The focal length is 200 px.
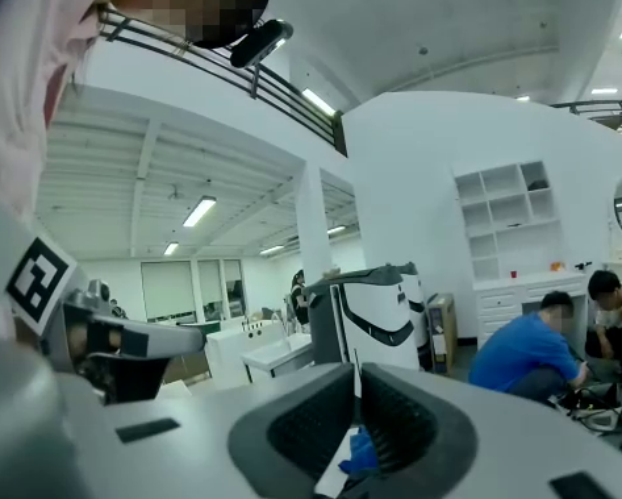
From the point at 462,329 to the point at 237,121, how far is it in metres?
3.075

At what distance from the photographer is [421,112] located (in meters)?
2.098

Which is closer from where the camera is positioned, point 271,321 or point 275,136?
point 275,136

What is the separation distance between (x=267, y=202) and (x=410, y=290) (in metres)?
2.621

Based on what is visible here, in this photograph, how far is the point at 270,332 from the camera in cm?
409.9

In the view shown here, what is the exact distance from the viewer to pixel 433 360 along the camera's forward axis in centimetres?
137.5

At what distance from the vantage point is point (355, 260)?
5114 millimetres

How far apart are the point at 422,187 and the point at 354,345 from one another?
1978mm

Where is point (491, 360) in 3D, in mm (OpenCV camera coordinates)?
(923, 583, 675)

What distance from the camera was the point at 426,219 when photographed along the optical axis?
2043 millimetres

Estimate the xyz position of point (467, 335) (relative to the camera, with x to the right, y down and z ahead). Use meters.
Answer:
(1.701, 0.948, 1.637)

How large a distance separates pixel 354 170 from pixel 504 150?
196.4 cm

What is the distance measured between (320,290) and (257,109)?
184.2 centimetres

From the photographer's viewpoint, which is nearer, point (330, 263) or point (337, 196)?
point (330, 263)

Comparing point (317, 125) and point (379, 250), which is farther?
point (317, 125)

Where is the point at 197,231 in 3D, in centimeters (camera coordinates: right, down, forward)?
(-266.1, -45.1, 455.1)

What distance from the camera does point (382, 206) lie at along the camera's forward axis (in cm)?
246.8

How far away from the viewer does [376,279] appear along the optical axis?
1135mm

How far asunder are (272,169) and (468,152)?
2.470m

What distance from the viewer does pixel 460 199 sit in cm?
168.4

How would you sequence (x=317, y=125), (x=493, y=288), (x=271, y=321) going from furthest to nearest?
(x=271, y=321) → (x=317, y=125) → (x=493, y=288)

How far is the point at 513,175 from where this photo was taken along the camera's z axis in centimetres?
129.5

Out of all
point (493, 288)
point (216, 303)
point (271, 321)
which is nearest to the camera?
point (493, 288)
